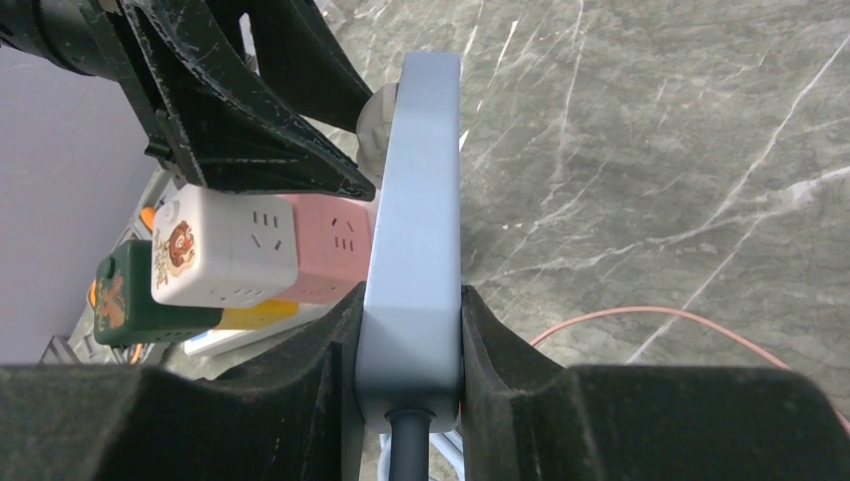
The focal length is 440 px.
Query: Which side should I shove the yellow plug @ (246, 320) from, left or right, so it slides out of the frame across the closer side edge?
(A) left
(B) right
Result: B
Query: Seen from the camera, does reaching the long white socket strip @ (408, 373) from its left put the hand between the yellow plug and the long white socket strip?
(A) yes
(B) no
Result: A
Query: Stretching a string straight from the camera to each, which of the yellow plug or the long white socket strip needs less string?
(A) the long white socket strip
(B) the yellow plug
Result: A
